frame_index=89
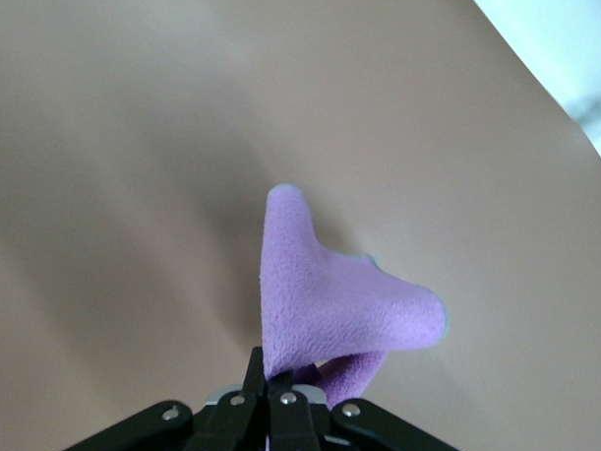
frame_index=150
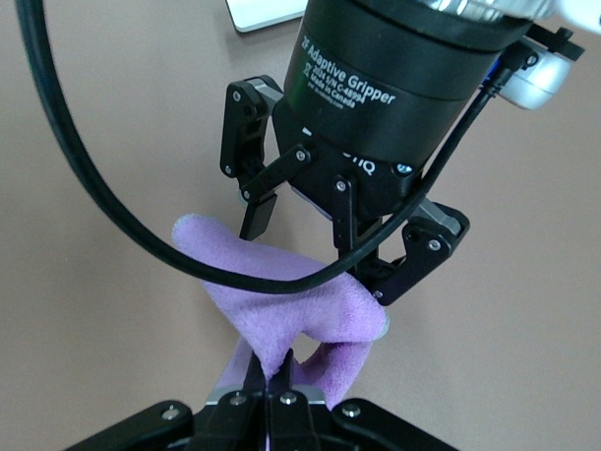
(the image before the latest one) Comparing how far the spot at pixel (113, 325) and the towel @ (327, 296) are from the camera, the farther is the spot at pixel (113, 325).
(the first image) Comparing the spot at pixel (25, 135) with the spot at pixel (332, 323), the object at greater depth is the spot at pixel (25, 135).
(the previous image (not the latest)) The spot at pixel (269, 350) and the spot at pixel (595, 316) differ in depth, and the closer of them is the spot at pixel (269, 350).
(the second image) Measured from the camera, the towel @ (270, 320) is 0.16 m away.
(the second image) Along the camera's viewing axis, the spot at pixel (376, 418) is 0.10 m out.
